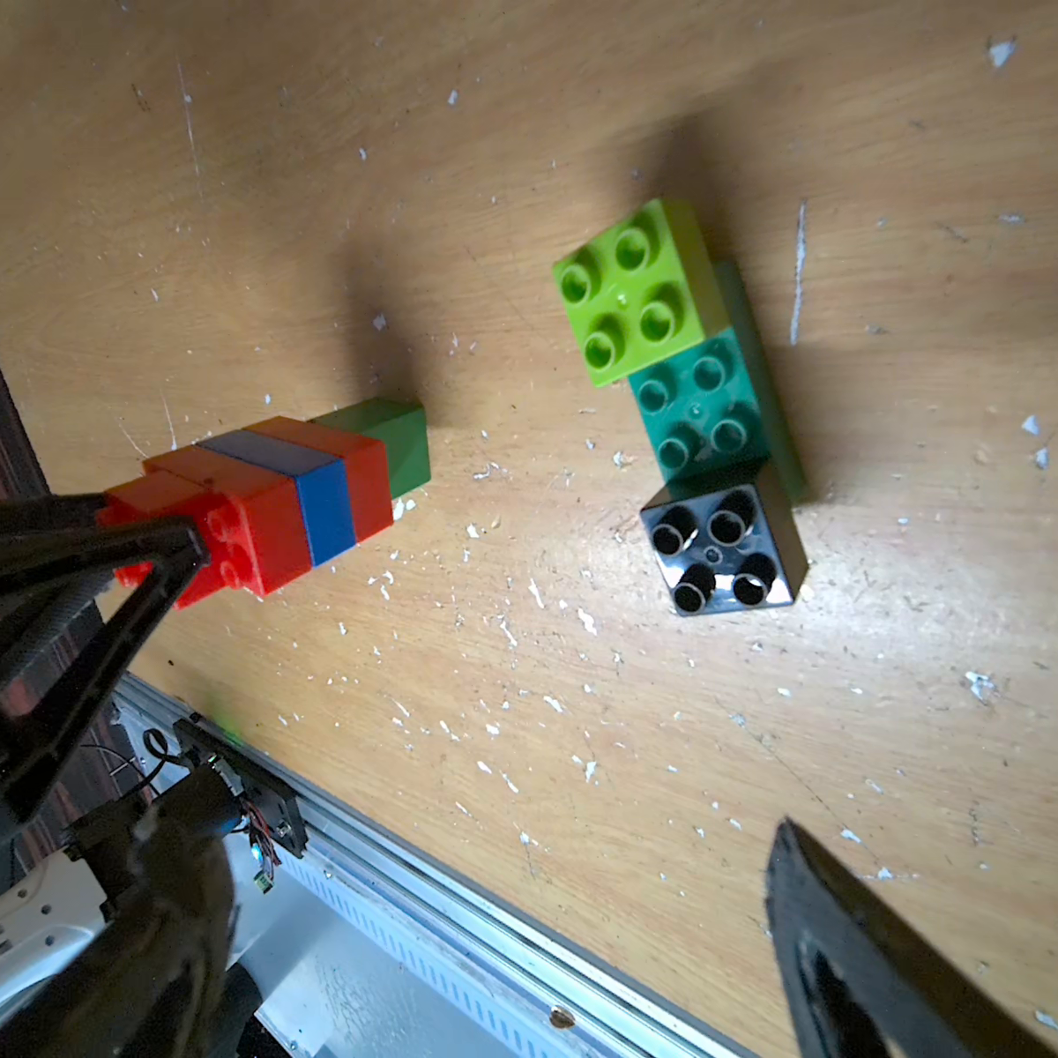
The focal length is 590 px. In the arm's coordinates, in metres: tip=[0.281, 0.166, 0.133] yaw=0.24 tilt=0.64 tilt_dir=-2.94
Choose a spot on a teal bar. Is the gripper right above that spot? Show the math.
Teal bar: pixel (701, 412)
Where the gripper would land: (684, 611)
Error right in the image ≈ -0.010 m, ignoring height (the point only appears right of the landing spot because of the viewpoint)
Error up in the image ≈ 0.044 m
Image right, in the arm's axes = (cos(yaw), sin(yaw)) = (cos(0.24), sin(0.24)) = (0.971, 0.238)
Image up, in the arm's axes = (-sin(yaw), cos(yaw)) = (-0.238, 0.971)
Move = error right * image right + error up * image up = -0.010 * (0.971, 0.238) + 0.044 * (-0.238, 0.971) = (-0.020, 0.040) m
Goal = tip + move = (0.281, 0.166) + (-0.020, 0.040) = (0.261, 0.206) m
Length of the move = sqrt((-0.020)^2 + 0.040^2) = 0.045 m
Lined up (within 0.02 m)? 0.045 >= 0.02, so no
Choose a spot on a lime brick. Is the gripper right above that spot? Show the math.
Lime brick: pixel (633, 287)
Where the gripper would land: (684, 611)
Error right in the image ≈ -0.024 m
Error up in the image ≈ 0.074 m
Image right, in the arm's axes = (cos(yaw), sin(yaw)) = (cos(0.24), sin(0.24)) = (0.971, 0.238)
Image up, in the arm's axes = (-sin(yaw), cos(yaw)) = (-0.238, 0.971)
Move = error right * image right + error up * image up = -0.024 * (0.971, 0.238) + 0.074 * (-0.238, 0.971) = (-0.041, 0.066) m
Goal = tip + move = (0.281, 0.166) + (-0.041, 0.066) = (0.240, 0.232) m
Length of the move = sqrt((-0.041)^2 + 0.066^2) = 0.078 m
Lined up (within 0.02 m)? 0.078 >= 0.02, so no
